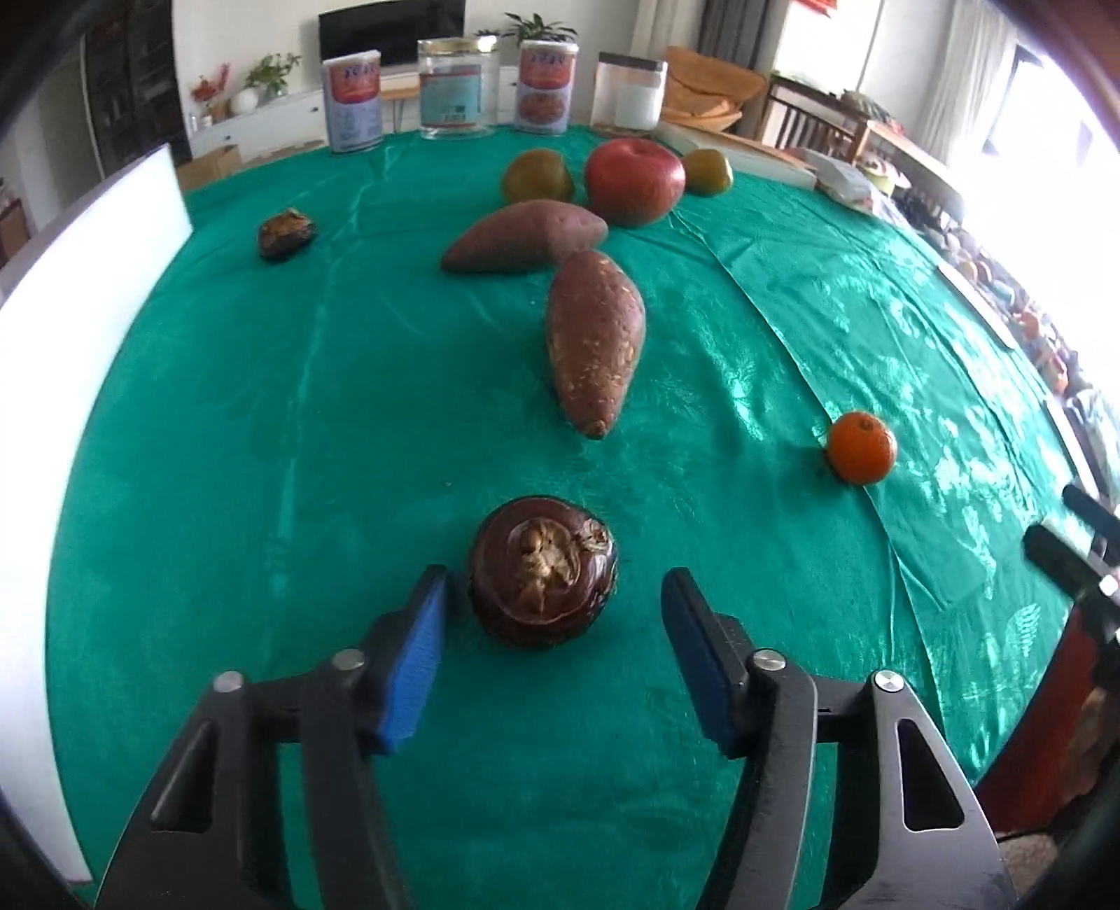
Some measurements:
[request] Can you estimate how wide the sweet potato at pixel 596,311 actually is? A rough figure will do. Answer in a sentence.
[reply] The physical width of the sweet potato at pixel 596,311 comes out to 34 millimeters.
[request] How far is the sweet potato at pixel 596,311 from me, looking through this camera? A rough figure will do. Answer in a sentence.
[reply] From where the picture was taken, the sweet potato at pixel 596,311 is about 149 millimeters away.
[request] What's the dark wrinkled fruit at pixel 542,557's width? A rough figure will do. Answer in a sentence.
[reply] The dark wrinkled fruit at pixel 542,557 is roughly 40 millimeters across.
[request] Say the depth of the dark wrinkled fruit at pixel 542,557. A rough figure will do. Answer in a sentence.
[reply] The dark wrinkled fruit at pixel 542,557 lies at roughly 108 millimeters from the camera.
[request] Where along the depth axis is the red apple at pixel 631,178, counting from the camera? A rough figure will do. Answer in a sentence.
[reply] The distance from the camera to the red apple at pixel 631,178 comes out to 224 millimeters.
